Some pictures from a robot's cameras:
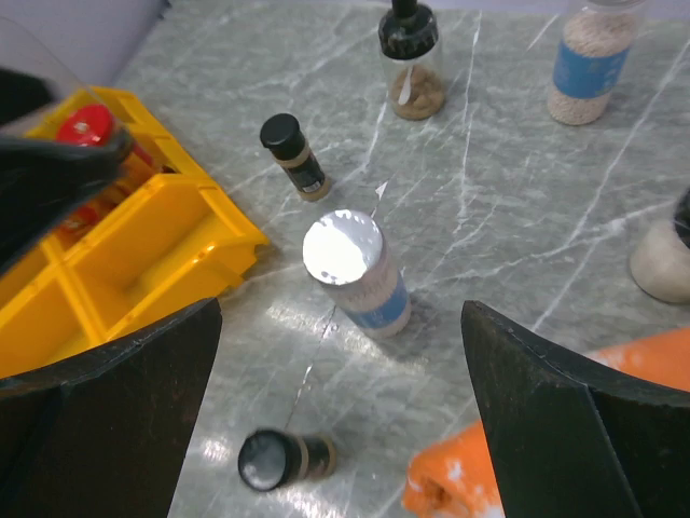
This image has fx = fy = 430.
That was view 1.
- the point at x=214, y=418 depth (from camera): 16.4 inches
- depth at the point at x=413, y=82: 17.9 inches
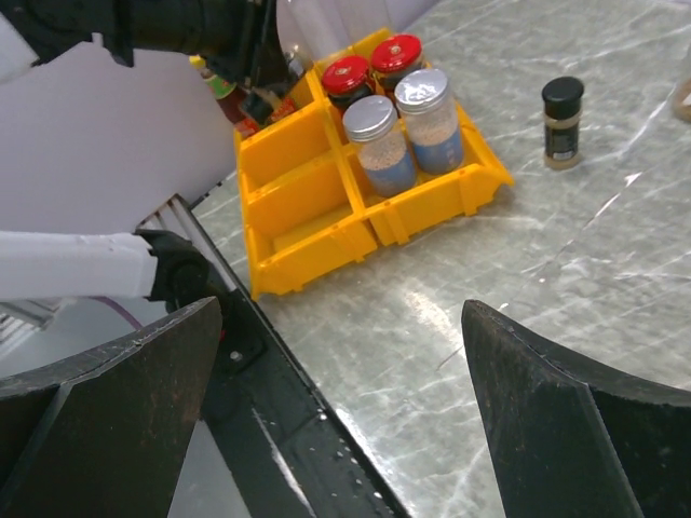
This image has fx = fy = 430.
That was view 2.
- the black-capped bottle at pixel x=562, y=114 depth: 17.5 inches
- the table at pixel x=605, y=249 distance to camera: 17.3 inches
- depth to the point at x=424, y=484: 15.2 inches
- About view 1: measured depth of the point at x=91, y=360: 3.5 inches
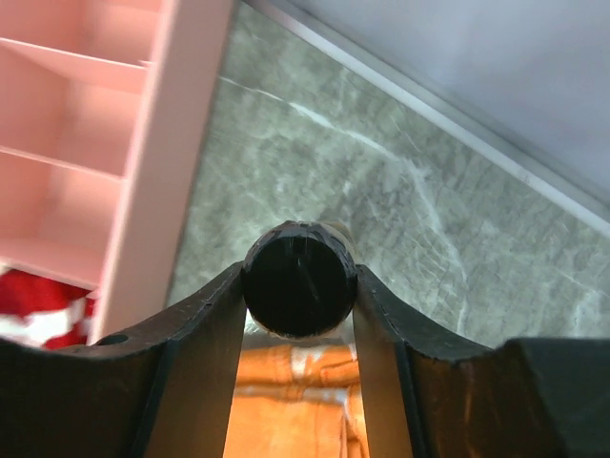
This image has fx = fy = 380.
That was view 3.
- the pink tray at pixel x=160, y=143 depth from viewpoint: 7.8 inches
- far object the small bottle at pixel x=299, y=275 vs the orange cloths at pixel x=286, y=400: the orange cloths
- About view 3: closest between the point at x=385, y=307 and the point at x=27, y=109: the point at x=385, y=307
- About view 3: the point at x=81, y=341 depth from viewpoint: 8.6 inches
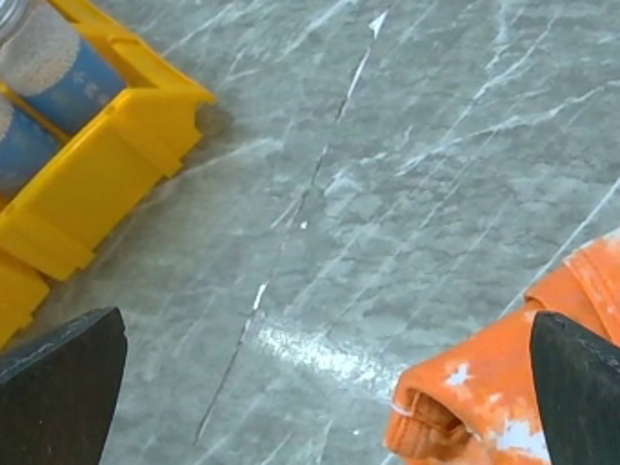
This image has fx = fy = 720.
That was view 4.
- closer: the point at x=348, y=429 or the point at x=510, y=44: the point at x=348, y=429
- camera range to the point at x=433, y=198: 16.7 inches
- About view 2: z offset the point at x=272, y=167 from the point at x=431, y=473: 11.2 inches
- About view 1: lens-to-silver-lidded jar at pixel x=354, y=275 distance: 10.8 inches
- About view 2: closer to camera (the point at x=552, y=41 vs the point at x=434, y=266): the point at x=434, y=266
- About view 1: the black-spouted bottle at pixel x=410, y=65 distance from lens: 17.0 inches
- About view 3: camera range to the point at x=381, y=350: 3.4 inches
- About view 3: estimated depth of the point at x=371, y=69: 9.8 inches
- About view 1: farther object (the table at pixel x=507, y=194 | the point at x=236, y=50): the point at x=236, y=50
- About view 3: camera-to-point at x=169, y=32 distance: 7.0 inches
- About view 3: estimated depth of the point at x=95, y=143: 10.5 inches
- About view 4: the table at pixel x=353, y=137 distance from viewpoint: 18.5 inches
